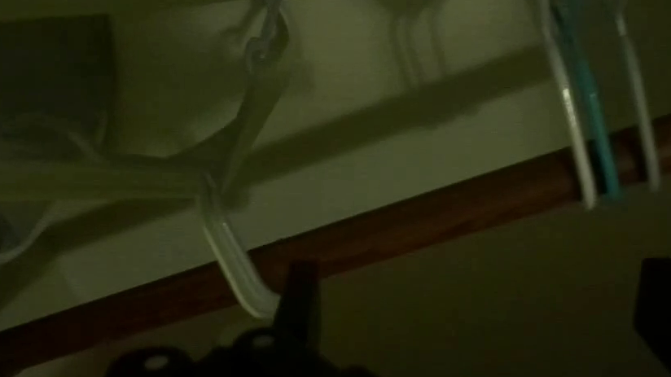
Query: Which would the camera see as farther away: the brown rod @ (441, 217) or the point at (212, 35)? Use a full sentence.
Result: Comparing how far the brown rod @ (441, 217) and the point at (212, 35) are from the camera, the farther is the point at (212, 35).
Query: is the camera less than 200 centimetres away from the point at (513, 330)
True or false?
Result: True.
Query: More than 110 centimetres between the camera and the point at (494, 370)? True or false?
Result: False.
